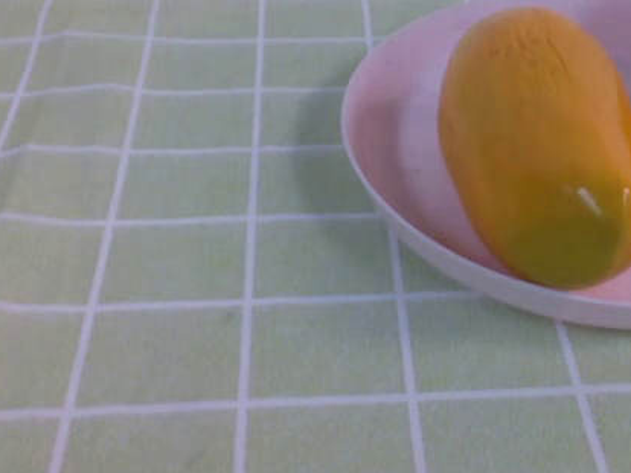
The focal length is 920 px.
The Euclidean distance from pixel 179,395 to the pink plate at 389,142 measures 128 mm.
The z-distance from the camera to the pink plate at 389,142 is 337 mm.
Pixel 299,87 has a depth from the camera of 371 mm.
From the viewpoint of this photo, pixel 179,395 is 261 mm away.
Pixel 462,350 appears at a camera distance of 269 mm.
